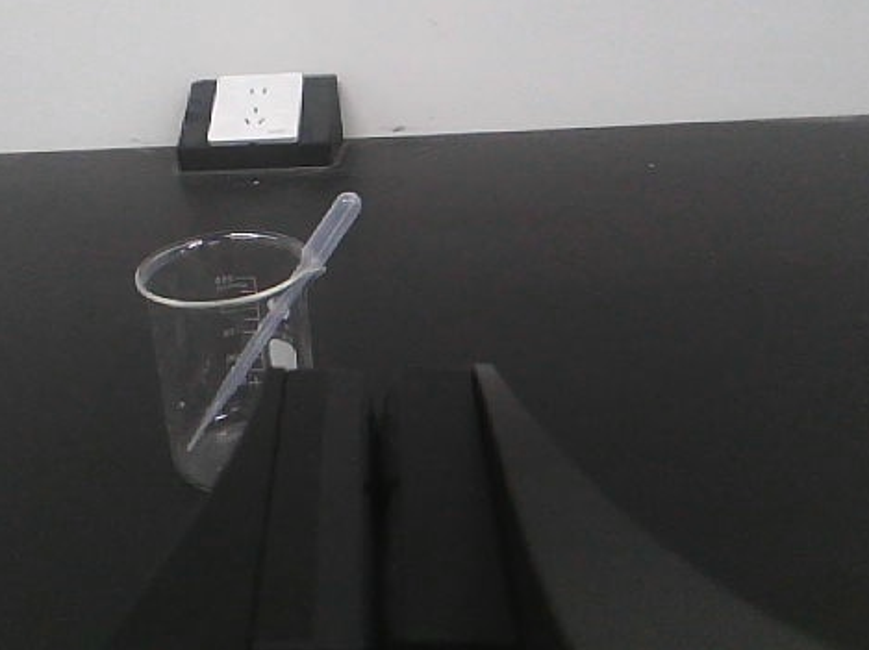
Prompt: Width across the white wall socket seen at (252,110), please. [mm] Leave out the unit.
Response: 84

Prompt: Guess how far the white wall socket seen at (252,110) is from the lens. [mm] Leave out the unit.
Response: 860

